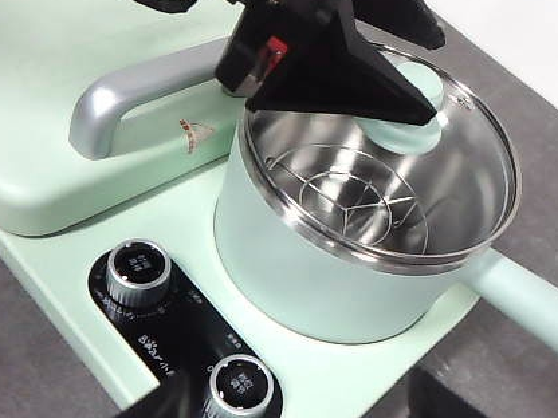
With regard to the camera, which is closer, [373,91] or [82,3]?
[373,91]

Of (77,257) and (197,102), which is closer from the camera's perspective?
(77,257)

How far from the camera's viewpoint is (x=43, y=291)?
1.053ft

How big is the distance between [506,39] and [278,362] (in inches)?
20.69

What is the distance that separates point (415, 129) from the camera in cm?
30.0

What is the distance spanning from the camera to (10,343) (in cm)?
35.4

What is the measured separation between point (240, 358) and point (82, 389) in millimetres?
106

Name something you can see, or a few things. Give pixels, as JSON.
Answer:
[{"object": "wire rack", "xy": [361, 201]}]

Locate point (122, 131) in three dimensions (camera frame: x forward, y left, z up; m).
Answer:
(0.346, 0.087, 0.043)

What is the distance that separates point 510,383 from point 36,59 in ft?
1.259

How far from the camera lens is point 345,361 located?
1.118 ft

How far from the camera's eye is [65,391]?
344mm

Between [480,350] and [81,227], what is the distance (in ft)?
0.960

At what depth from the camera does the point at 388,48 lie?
326 mm

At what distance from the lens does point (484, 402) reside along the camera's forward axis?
412mm

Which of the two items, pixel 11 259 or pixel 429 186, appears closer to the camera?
pixel 11 259

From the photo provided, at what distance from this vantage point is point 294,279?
0.313m

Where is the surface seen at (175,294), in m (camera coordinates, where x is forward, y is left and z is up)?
(0.335, 0.058, -0.047)
